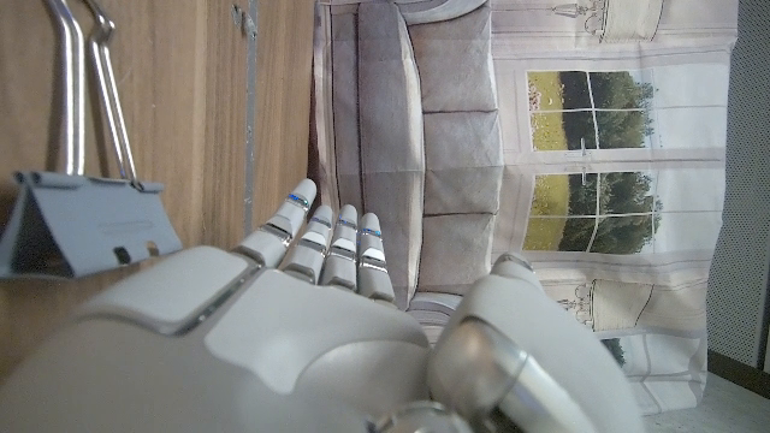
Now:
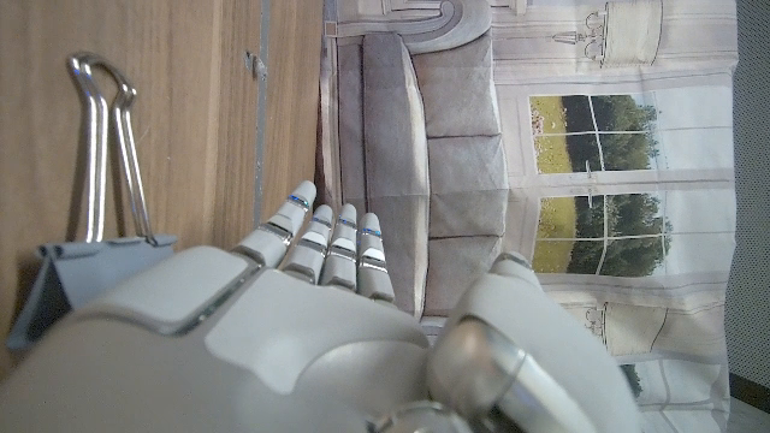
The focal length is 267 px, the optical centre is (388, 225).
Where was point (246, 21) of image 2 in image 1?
out of view
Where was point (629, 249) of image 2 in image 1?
[620, 227]
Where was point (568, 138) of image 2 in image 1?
[564, 115]
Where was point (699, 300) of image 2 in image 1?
[684, 277]
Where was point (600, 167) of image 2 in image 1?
[595, 145]
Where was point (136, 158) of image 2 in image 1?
[118, 98]
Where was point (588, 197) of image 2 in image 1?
[582, 175]
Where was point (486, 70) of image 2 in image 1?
[484, 43]
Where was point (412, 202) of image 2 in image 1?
[407, 178]
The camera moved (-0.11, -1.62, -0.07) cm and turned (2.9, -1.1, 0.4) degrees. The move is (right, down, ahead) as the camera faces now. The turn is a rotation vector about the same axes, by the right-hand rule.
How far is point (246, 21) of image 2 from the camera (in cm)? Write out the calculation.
In image 1: out of view, so can't triangulate
Depth ~ 22.6 cm
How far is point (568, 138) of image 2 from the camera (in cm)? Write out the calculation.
In image 1: (564, 115)
Lens distortion: small, but non-square pixels can throw off triangulation
Depth ~ 52.2 cm
